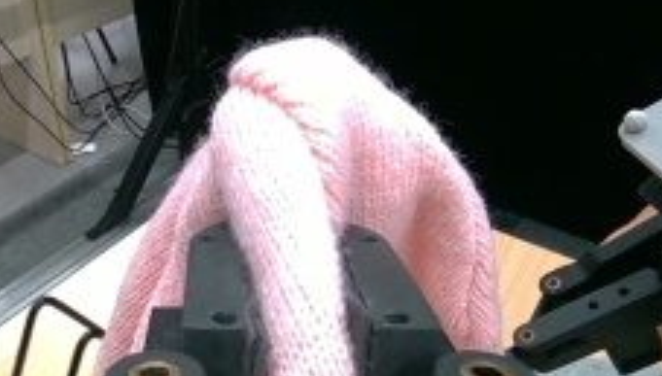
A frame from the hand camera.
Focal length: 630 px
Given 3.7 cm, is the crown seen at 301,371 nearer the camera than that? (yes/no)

no

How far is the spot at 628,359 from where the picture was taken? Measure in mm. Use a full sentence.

The spot at 628,359 is at a depth of 246 mm.

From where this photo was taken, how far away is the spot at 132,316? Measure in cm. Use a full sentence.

In this image, the depth of the spot at 132,316 is roughly 13.4 cm.

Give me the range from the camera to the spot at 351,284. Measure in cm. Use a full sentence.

The distance from the camera to the spot at 351,284 is 9.3 cm.

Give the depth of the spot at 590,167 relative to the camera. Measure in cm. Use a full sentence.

The spot at 590,167 appears at a camera distance of 118.4 cm.

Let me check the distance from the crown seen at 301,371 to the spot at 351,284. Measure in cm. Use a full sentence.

Taking depth into account, the crown seen at 301,371 and the spot at 351,284 are 1.7 cm apart.

